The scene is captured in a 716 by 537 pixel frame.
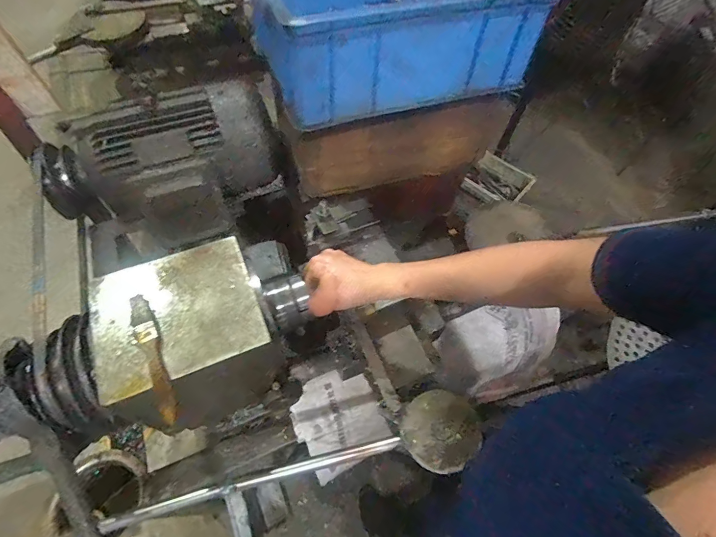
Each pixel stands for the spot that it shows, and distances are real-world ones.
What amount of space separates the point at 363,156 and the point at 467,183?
36.9 centimetres

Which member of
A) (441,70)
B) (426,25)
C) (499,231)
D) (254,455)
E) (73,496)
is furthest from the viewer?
(499,231)

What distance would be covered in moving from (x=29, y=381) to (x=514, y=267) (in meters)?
0.534

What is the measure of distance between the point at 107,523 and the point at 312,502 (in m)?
0.915

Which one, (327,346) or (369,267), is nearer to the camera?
(369,267)

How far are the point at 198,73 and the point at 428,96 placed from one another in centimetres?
86.1

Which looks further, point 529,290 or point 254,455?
point 254,455

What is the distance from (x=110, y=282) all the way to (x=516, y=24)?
630mm

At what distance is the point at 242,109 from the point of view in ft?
2.103

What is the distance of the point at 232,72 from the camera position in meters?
1.174

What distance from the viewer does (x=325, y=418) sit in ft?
2.151

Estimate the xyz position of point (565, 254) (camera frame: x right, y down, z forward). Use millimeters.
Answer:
(212, -14, 386)

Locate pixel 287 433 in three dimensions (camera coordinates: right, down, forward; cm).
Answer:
(-12.3, 28.8, 65.9)

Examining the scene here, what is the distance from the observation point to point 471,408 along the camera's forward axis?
1.688 ft

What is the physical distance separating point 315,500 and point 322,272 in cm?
107.1

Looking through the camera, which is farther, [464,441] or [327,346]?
[327,346]

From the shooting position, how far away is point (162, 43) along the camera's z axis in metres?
1.066

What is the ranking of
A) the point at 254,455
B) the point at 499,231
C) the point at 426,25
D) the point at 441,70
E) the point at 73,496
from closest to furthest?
the point at 73,496 < the point at 426,25 < the point at 441,70 < the point at 254,455 < the point at 499,231

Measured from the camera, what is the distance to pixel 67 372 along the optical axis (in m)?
0.405

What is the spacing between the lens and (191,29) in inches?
42.47

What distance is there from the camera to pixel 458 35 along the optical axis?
0.510 m

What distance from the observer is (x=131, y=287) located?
0.437 m

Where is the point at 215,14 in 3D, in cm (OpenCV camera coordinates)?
(-36.8, -65.7, 97.8)
